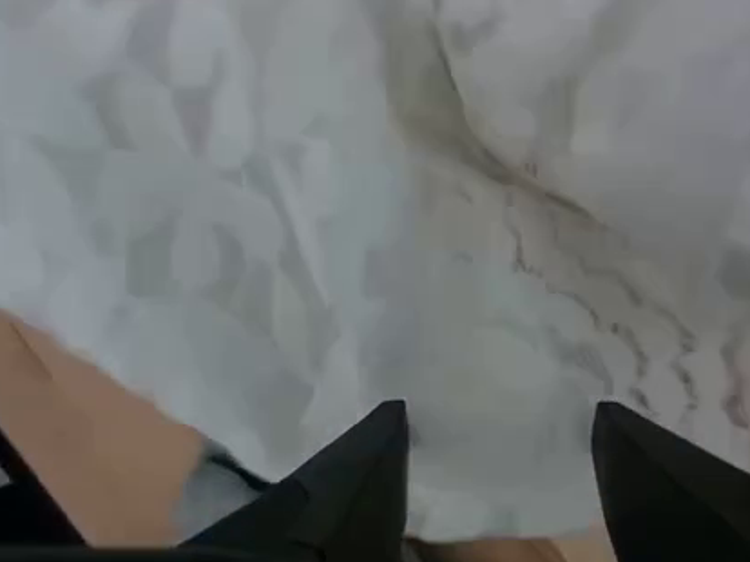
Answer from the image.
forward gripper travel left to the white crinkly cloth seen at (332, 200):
0.058 meters.
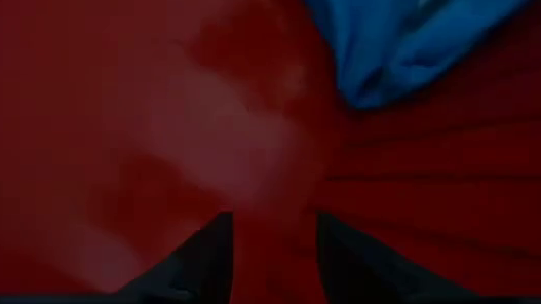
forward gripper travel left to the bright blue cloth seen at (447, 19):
0.094 meters.
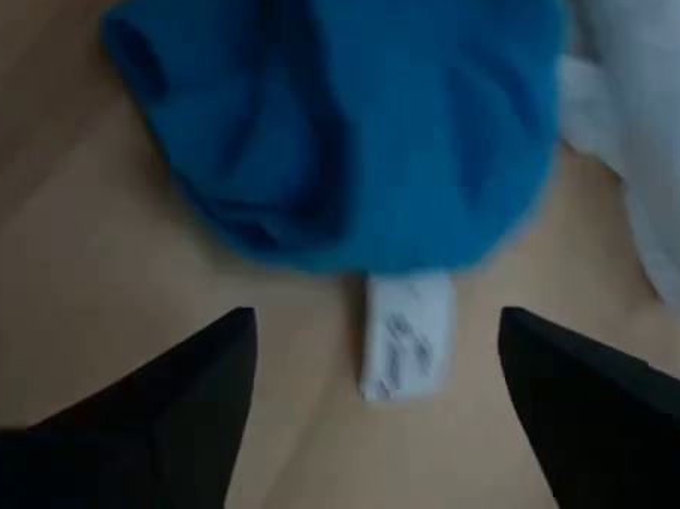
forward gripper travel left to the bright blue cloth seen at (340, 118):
0.052 meters.
